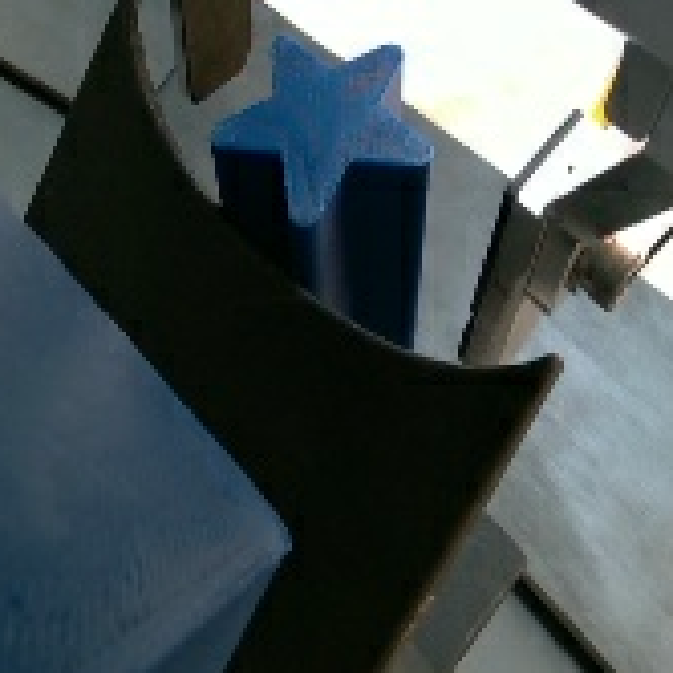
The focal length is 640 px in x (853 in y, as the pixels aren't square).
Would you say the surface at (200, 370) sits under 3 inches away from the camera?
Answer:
no
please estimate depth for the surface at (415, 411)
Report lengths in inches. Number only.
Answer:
4.1
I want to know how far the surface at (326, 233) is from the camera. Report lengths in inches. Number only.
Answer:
4.7
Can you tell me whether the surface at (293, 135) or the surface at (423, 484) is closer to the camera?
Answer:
surface at (423, 484)
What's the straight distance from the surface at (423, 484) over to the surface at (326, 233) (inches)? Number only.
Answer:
1.6
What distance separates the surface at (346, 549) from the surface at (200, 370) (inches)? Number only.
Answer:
1.6
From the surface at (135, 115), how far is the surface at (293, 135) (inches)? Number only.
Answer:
1.7
